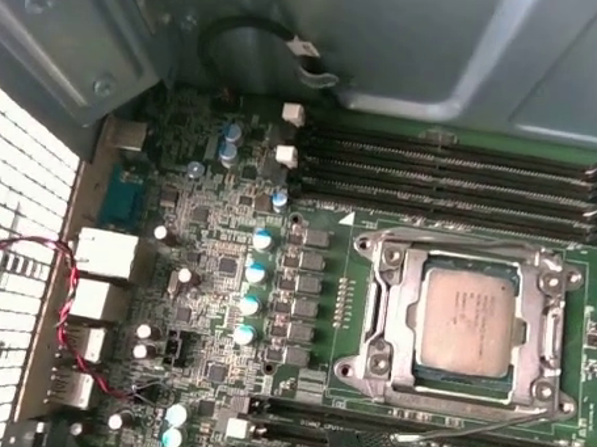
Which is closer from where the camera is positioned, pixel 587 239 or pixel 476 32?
pixel 476 32

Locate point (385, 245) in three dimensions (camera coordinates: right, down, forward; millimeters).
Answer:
(38, 10, 227)

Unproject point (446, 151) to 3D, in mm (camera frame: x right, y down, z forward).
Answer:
(68, -33, 237)

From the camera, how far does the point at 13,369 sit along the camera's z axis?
0.596ft

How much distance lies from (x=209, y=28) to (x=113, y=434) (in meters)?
0.168

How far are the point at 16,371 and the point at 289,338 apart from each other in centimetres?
10.1

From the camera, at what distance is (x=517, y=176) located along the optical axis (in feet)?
0.770

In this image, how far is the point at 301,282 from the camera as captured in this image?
22.2cm

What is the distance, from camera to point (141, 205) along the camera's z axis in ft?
0.783

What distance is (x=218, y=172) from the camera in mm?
243

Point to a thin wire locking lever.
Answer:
(476, 429)

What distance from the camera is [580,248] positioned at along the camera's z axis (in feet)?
0.752

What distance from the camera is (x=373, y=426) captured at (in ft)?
0.686

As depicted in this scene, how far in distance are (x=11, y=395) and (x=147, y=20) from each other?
0.138 metres

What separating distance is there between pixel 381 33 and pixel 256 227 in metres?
0.098

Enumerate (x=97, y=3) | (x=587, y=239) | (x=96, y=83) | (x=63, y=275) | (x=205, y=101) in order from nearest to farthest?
(x=97, y=3) → (x=96, y=83) → (x=63, y=275) → (x=587, y=239) → (x=205, y=101)

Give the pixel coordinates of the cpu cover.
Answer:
(387, 308)

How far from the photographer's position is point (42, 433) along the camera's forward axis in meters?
0.193
